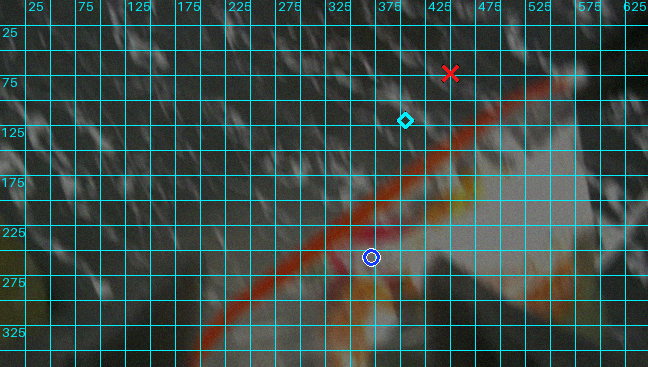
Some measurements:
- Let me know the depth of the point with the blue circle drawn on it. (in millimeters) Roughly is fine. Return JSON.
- {"estimate_mm": 317}
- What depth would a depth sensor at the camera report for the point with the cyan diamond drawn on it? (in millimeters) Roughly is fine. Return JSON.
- {"estimate_mm": 548}
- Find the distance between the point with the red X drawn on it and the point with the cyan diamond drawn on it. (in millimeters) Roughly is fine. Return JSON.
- {"estimate_mm": 80}
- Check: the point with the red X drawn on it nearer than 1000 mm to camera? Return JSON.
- {"estimate": true}
